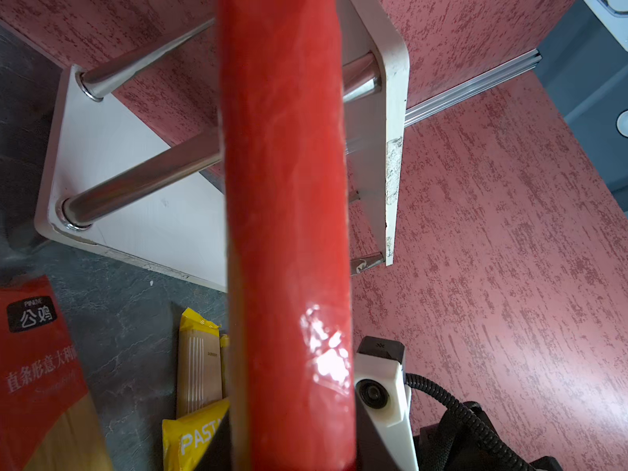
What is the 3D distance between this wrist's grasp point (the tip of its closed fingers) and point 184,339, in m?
0.337

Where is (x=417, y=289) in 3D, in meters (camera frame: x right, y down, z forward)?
(0.290, 0.144, 0.779)

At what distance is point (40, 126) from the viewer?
27.6 cm

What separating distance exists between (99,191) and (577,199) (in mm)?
1019

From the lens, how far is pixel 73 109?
251 millimetres

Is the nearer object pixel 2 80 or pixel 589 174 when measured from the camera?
pixel 2 80

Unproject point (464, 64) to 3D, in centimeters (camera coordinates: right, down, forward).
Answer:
(39.1, -41.9, 72.0)

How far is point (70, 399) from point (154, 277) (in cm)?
18.9

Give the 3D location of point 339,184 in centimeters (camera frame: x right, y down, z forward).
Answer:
(0.6, -1.1, 6.3)

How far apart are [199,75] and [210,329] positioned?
1.336 feet

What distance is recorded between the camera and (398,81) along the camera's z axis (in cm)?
17.4

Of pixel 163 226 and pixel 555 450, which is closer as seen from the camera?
pixel 163 226

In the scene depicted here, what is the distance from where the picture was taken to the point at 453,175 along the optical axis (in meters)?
0.807

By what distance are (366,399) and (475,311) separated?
704mm

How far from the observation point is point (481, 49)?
26.90 inches

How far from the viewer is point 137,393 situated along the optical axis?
288mm

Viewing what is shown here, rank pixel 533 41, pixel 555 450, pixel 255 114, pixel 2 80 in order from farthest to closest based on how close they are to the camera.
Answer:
1. pixel 533 41
2. pixel 555 450
3. pixel 2 80
4. pixel 255 114

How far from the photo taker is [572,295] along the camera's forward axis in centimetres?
71.5

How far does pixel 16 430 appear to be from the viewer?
15.5cm

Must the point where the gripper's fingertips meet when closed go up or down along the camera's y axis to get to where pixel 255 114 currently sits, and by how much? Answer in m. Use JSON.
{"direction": "up", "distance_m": 0.074}

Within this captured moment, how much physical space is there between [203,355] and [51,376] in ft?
0.664

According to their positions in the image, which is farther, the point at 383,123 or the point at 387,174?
the point at 387,174

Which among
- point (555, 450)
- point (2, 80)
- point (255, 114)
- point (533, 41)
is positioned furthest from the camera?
point (533, 41)

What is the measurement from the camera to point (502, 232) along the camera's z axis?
76.3 centimetres

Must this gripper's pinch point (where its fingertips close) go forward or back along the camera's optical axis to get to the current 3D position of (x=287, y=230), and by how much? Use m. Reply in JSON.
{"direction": "back", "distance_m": 0.038}

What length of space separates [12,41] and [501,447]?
0.544 m

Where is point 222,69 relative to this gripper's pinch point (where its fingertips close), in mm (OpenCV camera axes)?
(-13, -84, -37)
